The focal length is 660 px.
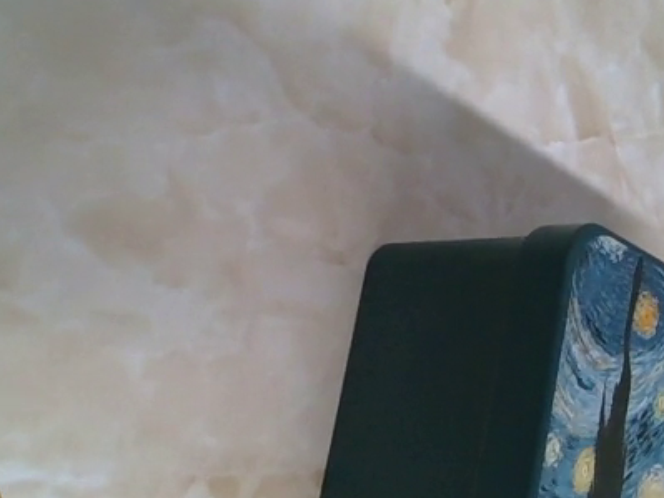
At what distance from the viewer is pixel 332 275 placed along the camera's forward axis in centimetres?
20.6

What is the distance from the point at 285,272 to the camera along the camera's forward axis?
0.20 meters

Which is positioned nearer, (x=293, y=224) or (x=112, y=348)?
(x=112, y=348)

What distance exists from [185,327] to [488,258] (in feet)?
0.27

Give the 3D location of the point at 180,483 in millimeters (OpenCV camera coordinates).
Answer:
(-40, 63, 171)

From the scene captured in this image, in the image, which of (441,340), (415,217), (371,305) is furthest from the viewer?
(415,217)

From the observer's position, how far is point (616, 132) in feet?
1.04

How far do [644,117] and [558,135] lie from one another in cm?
8.0

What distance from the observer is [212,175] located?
18.1 cm

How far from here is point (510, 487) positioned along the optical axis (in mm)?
148

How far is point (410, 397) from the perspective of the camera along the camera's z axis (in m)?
0.18

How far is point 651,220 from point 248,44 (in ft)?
0.80

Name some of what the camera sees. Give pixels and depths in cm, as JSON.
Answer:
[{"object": "box", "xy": [473, 447], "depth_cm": 16.0}]

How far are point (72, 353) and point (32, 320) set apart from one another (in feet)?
0.04

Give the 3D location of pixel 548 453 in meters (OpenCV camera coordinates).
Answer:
(0.050, 0.047, 0.148)

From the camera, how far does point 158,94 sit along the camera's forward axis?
0.17 m

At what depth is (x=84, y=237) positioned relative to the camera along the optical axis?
0.16 metres

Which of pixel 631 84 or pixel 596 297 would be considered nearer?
pixel 596 297
